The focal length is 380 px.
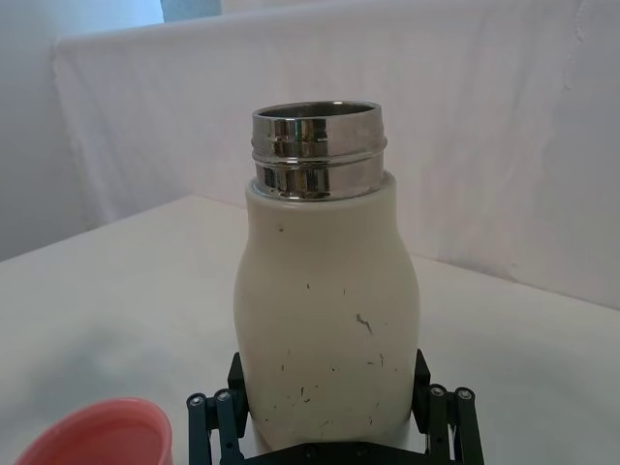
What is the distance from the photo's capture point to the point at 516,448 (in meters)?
0.252

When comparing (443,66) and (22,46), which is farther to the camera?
(22,46)

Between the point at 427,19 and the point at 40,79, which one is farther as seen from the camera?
the point at 40,79

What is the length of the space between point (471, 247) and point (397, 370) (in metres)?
0.353

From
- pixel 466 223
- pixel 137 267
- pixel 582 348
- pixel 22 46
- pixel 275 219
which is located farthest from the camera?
pixel 22 46

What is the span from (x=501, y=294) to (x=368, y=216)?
14.38 inches

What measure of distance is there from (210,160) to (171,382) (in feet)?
1.415

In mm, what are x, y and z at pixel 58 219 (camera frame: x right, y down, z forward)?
(-611, -46, 908)

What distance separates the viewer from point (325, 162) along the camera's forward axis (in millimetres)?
104

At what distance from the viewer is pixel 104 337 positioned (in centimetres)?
37.5

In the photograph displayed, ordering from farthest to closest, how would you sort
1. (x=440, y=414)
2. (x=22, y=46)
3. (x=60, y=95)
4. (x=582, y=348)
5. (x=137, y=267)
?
(x=60, y=95) > (x=22, y=46) > (x=137, y=267) > (x=582, y=348) > (x=440, y=414)

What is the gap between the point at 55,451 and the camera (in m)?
0.183

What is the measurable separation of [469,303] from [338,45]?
327mm

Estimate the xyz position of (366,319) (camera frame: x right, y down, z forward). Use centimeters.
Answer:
(1.6, 2.5, 11.6)

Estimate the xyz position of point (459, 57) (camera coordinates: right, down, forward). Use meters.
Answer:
(0.144, -0.178, 0.372)

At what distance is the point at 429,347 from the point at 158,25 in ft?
2.063

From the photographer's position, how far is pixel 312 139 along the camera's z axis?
0.336ft

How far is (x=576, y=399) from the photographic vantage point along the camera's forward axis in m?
0.285

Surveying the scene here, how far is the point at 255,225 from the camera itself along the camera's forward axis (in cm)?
11.7

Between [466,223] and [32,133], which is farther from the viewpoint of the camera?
[32,133]

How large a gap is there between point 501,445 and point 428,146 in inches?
11.67

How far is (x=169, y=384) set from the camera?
0.317m

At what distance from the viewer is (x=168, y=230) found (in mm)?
614
